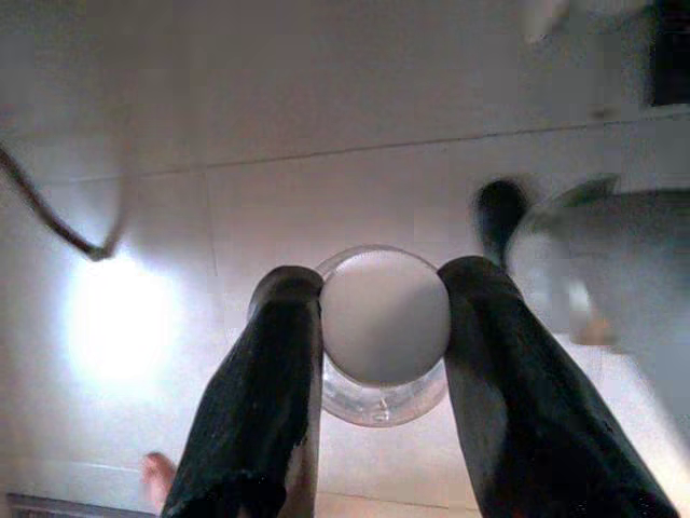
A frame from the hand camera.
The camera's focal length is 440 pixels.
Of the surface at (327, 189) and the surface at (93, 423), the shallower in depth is the surface at (327, 189).
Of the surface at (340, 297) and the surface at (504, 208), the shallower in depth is the surface at (340, 297).
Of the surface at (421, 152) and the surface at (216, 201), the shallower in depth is the surface at (421, 152).
